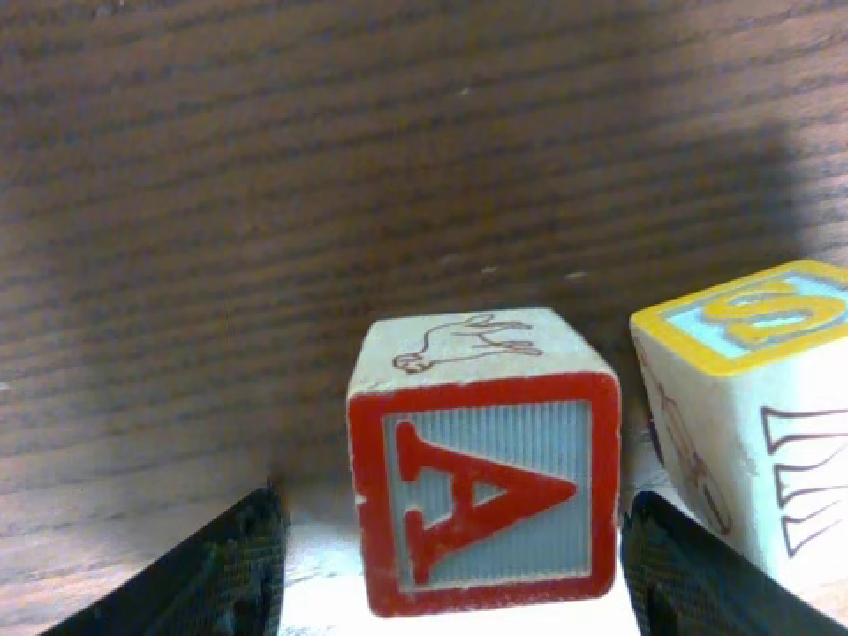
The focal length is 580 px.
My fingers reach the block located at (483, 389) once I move 0.4 cm right, 3.8 cm up and 1.9 cm back.
